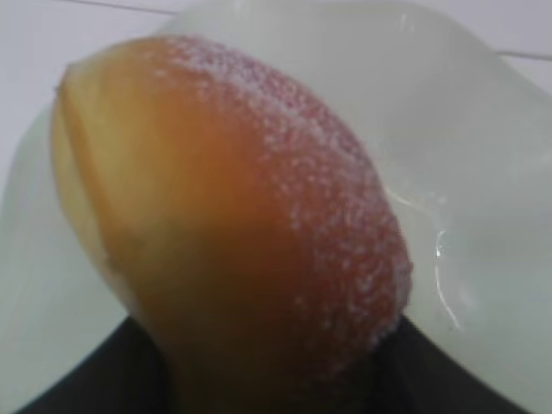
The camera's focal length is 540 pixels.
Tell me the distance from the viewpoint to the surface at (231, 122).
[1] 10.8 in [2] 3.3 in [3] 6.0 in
2
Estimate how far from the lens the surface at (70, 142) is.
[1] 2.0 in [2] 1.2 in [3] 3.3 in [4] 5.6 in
3
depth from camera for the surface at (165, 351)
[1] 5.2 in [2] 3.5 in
2
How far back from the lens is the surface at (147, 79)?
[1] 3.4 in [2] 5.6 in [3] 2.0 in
1
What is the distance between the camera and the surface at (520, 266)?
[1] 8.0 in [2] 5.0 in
1
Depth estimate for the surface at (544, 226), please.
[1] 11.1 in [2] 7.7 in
2
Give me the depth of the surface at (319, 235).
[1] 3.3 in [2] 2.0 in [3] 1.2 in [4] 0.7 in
1
